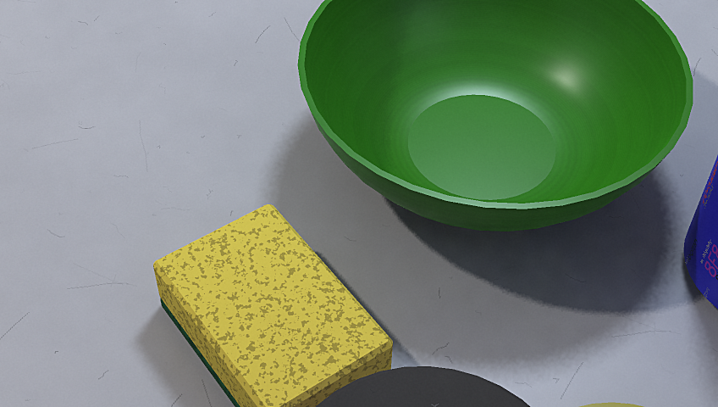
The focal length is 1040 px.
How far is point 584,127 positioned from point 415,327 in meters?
0.146

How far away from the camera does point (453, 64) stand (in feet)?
1.792

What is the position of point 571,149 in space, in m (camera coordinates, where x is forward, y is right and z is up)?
(0.512, 0.105, 0.027)

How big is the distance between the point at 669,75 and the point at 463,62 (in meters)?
0.110

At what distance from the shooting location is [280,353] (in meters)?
0.401

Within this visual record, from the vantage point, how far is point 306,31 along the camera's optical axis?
487 millimetres

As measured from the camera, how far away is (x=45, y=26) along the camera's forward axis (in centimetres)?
57.7

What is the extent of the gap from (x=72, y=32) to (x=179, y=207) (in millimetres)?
147

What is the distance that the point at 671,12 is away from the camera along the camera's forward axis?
59.5cm

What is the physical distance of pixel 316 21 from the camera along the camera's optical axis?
0.493 m

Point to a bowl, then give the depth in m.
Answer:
(496,103), 0.536 m

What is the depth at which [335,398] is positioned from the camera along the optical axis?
0.259m

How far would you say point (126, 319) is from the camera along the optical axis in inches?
17.62

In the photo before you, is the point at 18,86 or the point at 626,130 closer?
the point at 626,130

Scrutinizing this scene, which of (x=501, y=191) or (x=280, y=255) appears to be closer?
(x=280, y=255)

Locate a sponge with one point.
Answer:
(268, 315)

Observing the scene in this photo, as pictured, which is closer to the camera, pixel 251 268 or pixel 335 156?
pixel 251 268

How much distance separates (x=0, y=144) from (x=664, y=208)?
32.6cm

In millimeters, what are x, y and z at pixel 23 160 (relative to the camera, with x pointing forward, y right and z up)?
(509, -164, 21)
